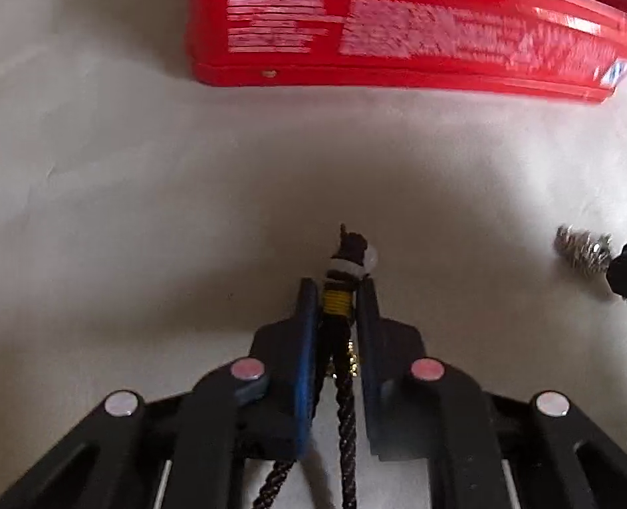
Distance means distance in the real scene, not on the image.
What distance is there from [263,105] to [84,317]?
107 millimetres

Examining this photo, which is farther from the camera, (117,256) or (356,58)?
(356,58)

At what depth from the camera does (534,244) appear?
15.4cm

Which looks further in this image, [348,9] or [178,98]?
[178,98]

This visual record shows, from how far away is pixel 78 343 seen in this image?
0.116 meters

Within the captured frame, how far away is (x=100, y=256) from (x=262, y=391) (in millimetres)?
81

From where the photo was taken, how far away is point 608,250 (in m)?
0.152

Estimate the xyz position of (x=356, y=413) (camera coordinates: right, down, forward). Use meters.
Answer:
(0.013, 0.051, 0.122)

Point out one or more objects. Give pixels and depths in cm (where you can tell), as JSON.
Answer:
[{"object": "beige bed ahead", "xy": [135, 201], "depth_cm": 13.5}, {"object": "black cord necklace", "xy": [346, 416]}]

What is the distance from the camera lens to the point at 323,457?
4.57 inches

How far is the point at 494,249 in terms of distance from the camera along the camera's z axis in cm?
15.0

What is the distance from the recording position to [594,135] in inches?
7.37

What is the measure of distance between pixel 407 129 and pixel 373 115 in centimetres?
1.6

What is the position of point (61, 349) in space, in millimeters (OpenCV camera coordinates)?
(-82, 34, 114)

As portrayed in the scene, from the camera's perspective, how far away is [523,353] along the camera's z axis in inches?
5.38

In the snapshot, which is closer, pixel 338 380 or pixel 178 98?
pixel 338 380

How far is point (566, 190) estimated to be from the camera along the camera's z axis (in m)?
0.168

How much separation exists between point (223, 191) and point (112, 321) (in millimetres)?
60
